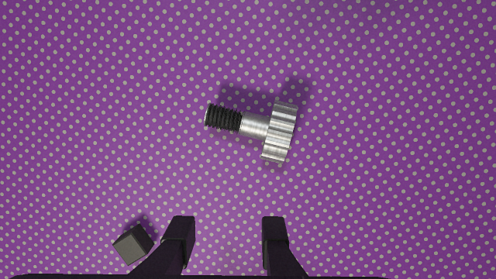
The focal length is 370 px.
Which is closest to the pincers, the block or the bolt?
bolt
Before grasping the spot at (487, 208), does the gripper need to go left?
no
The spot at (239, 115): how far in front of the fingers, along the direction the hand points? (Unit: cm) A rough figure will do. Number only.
13
